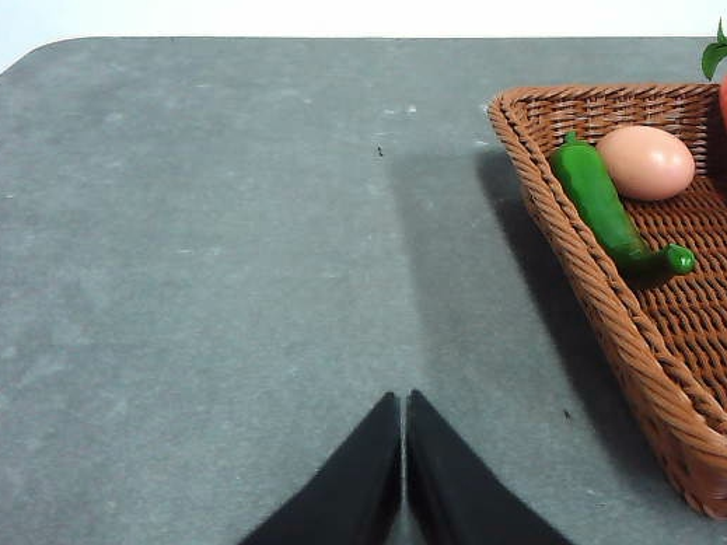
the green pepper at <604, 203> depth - 13 in
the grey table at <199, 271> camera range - 14 in
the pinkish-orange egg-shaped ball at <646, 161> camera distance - 14 in
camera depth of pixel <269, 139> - 19 in
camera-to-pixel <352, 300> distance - 13 in
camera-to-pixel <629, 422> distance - 10 in
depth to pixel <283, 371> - 11 in
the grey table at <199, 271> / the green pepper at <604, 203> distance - 9 in
